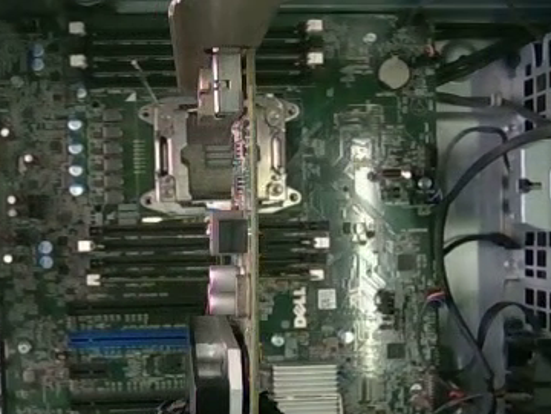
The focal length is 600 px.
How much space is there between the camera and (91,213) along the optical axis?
0.376 m

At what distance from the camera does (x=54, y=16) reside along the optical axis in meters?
0.374

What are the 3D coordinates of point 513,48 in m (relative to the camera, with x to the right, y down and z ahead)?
(0.158, -0.105, 0.435)

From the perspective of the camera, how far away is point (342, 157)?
40.5cm

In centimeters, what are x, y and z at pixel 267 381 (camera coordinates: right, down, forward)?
(-0.5, 11.3, 38.9)

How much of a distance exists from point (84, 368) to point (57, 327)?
0.032 m

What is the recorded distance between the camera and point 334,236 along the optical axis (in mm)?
402

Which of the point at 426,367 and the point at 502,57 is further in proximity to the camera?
the point at 502,57

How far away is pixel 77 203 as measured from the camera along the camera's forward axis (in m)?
0.375

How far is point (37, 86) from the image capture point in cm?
37.3

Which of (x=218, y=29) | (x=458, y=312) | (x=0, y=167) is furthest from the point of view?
(x=458, y=312)

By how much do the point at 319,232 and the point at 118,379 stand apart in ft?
0.527

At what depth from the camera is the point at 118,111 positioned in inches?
14.88

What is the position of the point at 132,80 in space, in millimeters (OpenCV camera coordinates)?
(-91, -81, 382)

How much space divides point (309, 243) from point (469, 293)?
4.81 inches

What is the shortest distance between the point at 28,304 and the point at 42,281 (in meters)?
0.017

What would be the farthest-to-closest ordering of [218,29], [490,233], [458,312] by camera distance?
[490,233]
[458,312]
[218,29]

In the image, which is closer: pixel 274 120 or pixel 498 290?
pixel 274 120

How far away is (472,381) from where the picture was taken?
406 mm

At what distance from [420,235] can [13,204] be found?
0.265m

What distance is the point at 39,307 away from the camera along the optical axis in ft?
1.212

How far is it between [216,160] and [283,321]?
0.113 meters
